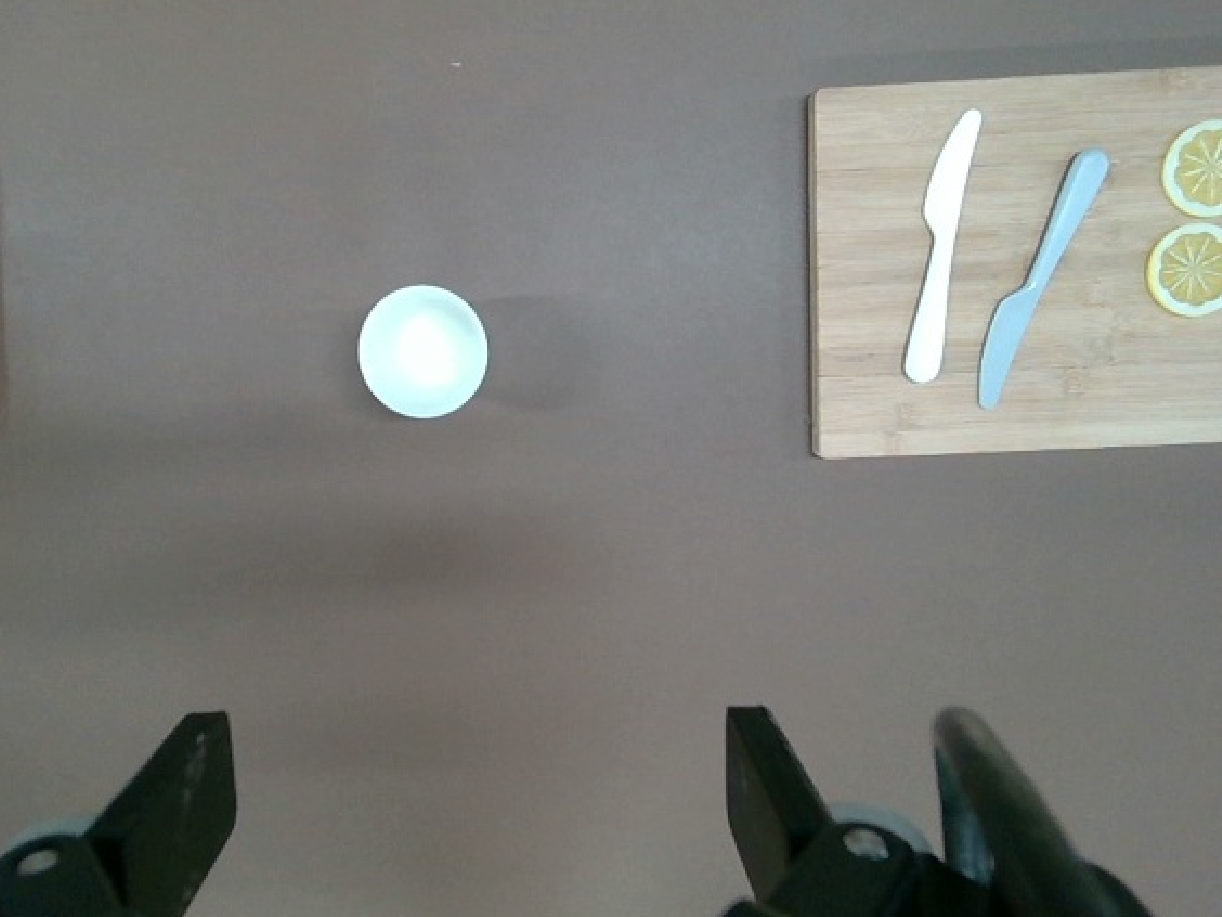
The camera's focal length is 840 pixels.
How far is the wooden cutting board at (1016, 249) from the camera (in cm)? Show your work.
Real size ≈ 23.9 cm
Edges: (1014, 79), (1020, 450)
Apparent size = √((1020 − 1014)² + (450 − 79)²) = 371 px
Distance from the camera = focal length × real size / apparent size = 840 × 23.9 / 371 = 54.1 cm
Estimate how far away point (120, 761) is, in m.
0.611
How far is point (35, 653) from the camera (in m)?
0.603
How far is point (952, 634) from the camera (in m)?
0.582
